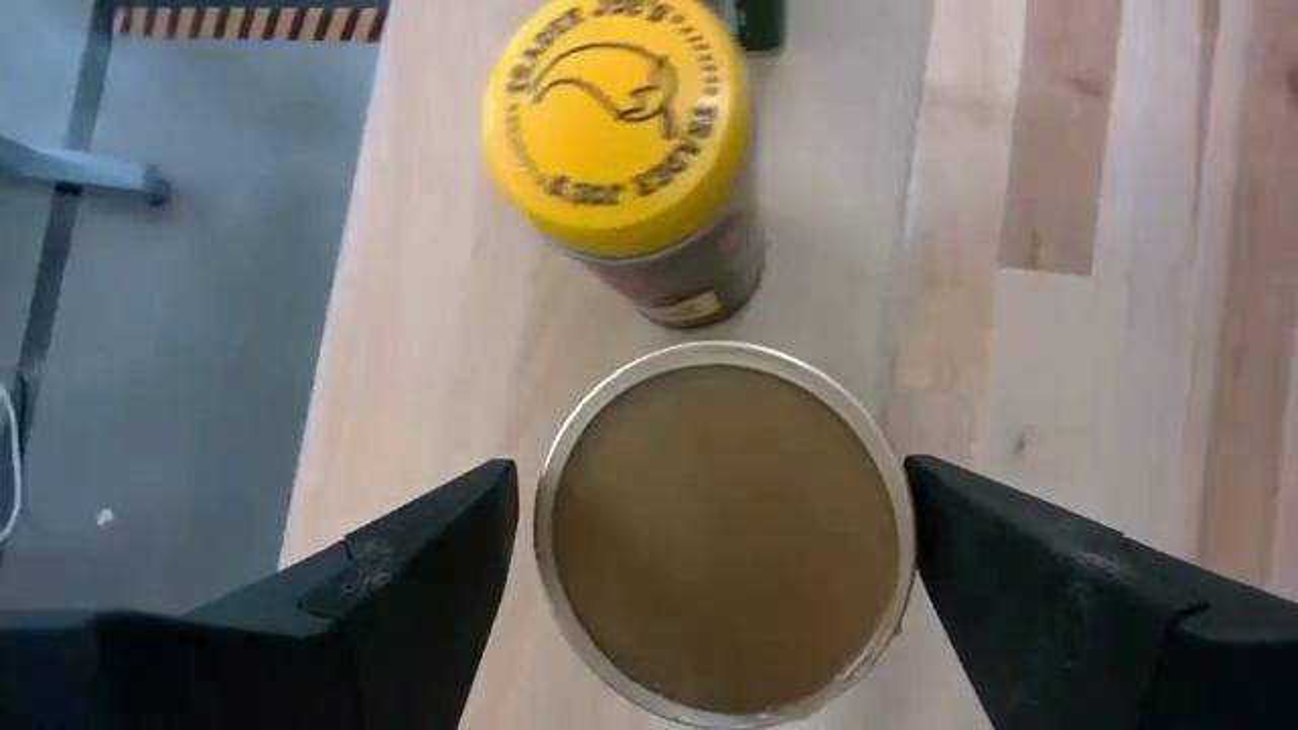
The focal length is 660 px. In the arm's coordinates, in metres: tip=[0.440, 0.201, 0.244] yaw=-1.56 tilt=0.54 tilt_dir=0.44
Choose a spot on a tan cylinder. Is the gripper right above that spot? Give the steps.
Tan cylinder: pixel (720, 532)
Where the gripper would land: (713, 485)
Gap right in the picture ≈ 0.003 m
Gap up in the picture ≈ -0.006 m
Picture right, in the arm's axes = (cos(yaw), sin(yaw)) = (cos(-1.56), sin(-1.56)) = (0.011, -1.000)
Picture up, in the arm's axes = (-sin(yaw), cos(yaw)) = (1.000, 0.011)
Move = gap right · picture right + gap up · picture up = 0.003 · (0.011, -1.000) + (-0.006) · (1.000, 0.011) = (-0.006, -0.003) m
Goal = tip + move = (0.440, 0.201) + (-0.006, -0.003) = (0.434, 0.198) m
Distance to move = √((-0.006)² + (-0.003)²) = 0.007 m
Lined up (within 0.02 m)? 0.007 < 0.02, so yes
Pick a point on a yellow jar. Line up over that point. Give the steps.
Yellow jar: pixel (619, 142)
Where the gripper would land: (713, 485)
Gap right in the picture ≈ -0.013 m
Gap up in the picture ≈ 0.058 m
Picture right, in the arm's axes = (cos(yaw), sin(yaw)) = (cos(-1.56), sin(-1.56)) = (0.011, -1.000)
Picture up, in the arm's axes = (-sin(yaw), cos(yaw)) = (1.000, 0.011)
Move = gap right · picture right + gap up · picture up = -0.013 · (0.011, -1.000) + 0.058 · (1.000, 0.011) = (0.058, 0.014) m
Goal = tip + move = (0.440, 0.201) + (0.058, 0.014) = (0.498, 0.215) m
Distance to move = √(0.058² + 0.014²) = 0.060 m
Already lined up (within 0.02 m)? 0.060 ≥ 0.02, so no
